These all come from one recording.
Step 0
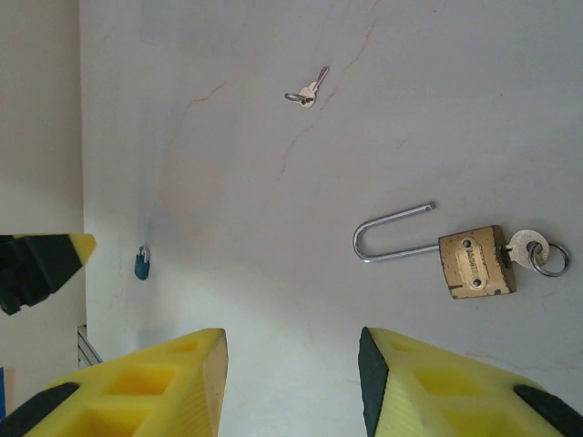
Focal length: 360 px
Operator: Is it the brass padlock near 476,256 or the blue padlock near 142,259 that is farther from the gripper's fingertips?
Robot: the blue padlock
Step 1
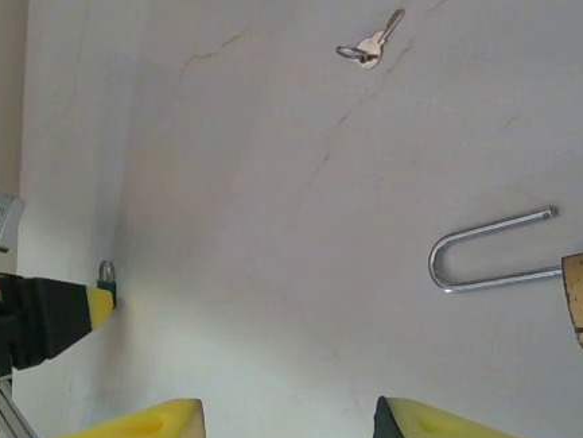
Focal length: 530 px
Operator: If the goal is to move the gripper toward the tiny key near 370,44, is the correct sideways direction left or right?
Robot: right
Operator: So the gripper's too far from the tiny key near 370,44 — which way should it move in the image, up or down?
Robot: up
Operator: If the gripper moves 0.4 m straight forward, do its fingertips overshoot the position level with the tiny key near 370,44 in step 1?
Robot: yes
